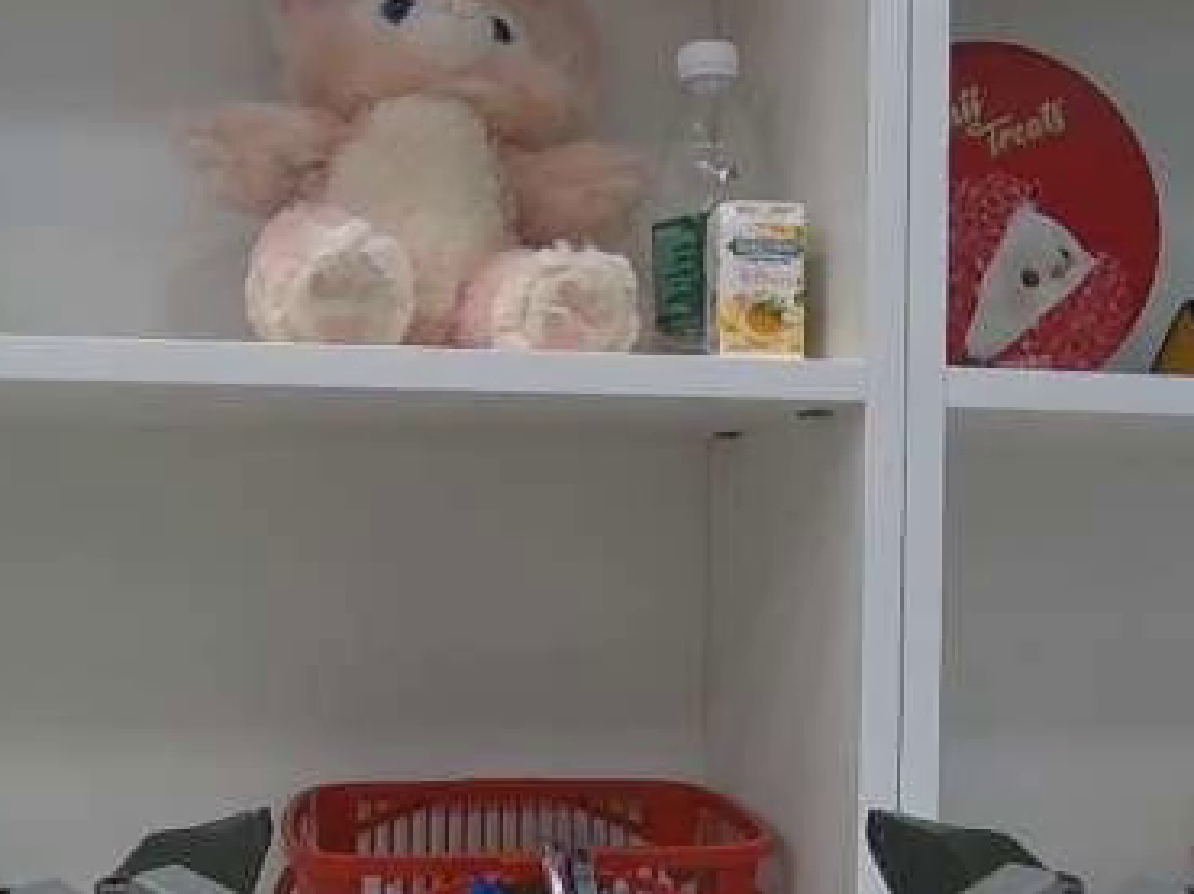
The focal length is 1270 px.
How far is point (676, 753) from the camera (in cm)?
77.5
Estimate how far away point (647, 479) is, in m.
0.770
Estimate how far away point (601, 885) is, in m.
0.591
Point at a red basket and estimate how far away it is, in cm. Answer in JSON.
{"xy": [372, 827], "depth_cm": 73.9}
